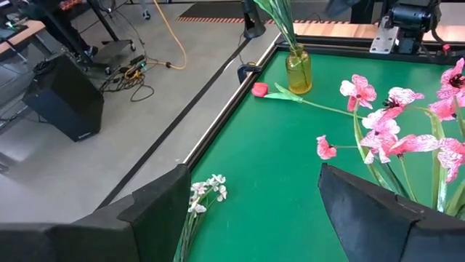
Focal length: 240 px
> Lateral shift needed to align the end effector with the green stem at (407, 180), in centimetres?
Right by 30 cm.
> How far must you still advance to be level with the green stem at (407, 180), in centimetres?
27 cm.
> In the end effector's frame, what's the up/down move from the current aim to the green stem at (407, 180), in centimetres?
Down by 17 cm.
